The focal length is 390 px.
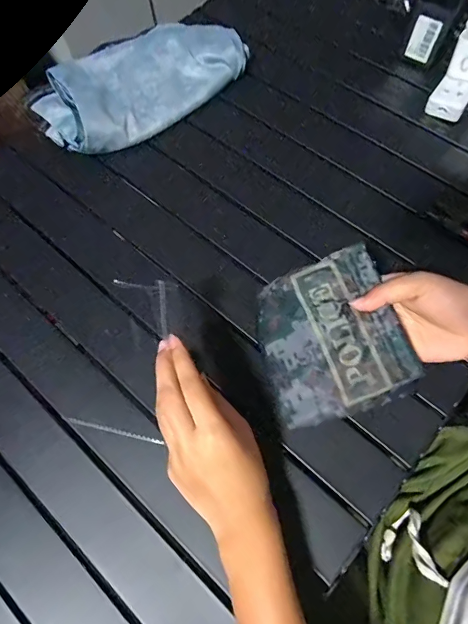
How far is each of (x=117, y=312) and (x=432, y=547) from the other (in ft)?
1.220

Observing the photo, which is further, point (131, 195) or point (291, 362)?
point (131, 195)

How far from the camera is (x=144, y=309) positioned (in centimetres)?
40.7

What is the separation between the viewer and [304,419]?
1.088ft

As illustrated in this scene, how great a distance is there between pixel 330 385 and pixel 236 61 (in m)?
0.432

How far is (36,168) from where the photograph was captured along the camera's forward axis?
48.5cm

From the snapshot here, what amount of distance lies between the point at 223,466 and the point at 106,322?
8.09 inches

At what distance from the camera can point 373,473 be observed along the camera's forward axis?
43.0 cm

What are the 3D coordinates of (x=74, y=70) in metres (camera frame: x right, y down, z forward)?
(-0.196, -0.296, 0.483)

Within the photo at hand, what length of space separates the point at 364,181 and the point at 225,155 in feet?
0.556

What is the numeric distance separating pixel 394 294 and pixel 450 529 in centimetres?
23.2

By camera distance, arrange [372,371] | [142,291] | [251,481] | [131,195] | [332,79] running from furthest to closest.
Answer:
[332,79]
[131,195]
[142,291]
[372,371]
[251,481]

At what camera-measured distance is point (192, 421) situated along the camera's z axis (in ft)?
0.925

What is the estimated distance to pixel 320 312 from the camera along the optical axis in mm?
335

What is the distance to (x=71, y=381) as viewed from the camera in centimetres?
38.5

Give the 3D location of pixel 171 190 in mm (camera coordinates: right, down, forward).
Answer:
(-76, -146, 477)

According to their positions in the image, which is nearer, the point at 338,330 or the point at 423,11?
the point at 338,330

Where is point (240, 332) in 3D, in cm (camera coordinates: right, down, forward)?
(0.7, 2.1, 39.7)

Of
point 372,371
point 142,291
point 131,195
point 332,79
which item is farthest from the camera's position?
point 332,79

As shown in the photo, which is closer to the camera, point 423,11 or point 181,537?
point 181,537

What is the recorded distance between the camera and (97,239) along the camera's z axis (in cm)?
45.1

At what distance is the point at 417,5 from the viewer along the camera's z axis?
475 millimetres

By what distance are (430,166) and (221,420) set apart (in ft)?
1.297
